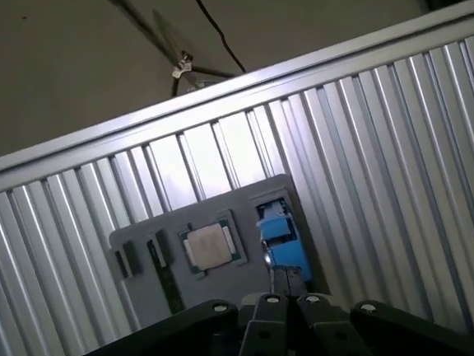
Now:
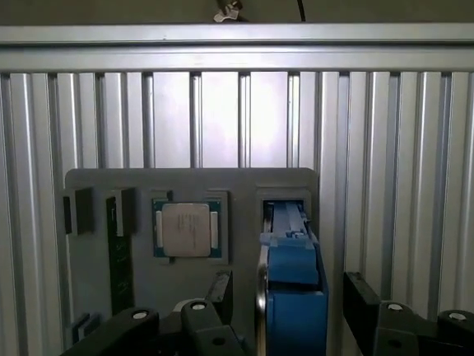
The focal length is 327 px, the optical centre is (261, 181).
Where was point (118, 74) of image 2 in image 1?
[125, 152]
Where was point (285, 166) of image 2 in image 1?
[265, 177]
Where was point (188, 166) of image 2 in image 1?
[195, 201]
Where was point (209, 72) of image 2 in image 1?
[189, 130]
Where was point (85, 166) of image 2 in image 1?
[120, 226]
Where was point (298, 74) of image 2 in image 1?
[252, 110]
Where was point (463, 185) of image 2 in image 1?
[396, 149]
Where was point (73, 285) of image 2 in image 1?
[139, 317]
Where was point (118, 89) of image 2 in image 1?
[127, 163]
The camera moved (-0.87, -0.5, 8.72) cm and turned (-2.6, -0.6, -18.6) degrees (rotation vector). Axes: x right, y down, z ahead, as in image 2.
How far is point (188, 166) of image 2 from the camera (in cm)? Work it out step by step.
Match in image 1: (195, 201)
Lens distortion: small
With the camera's turn undone = (195, 201) rotated by (2.6, 0.6, 18.6) degrees = (198, 165)
Shift in x = 198 - 188 = 10 px
Pixels from centre = 198 - 261 = -63 px
Depth = (focal length * move right - pixels from centre * move ahead) / shift = (327 * (-0.87) - (-63) * 8.72) / 10 = (-284.49 - (-549.36)) / 10 = 264.87 / 10 = 26.5 cm
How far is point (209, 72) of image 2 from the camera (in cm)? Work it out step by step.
Match in image 1: (189, 130)
Lens distortion: small
With the camera's turn undone = (189, 130) rotated by (2.6, 0.6, 18.6) degrees = (214, 95)
Shift in y = 95 - 72 = 23 px
Pixels from centre = 95 - 181 = -86 px
Depth = (focal length * move down - pixels from centre * move ahead) / shift = (327 * (-0.5) - (-86) * 8.72) / 23 = (-163.5 - (-749.92)) / 23 = 586.42 / 23 = 25.5 cm
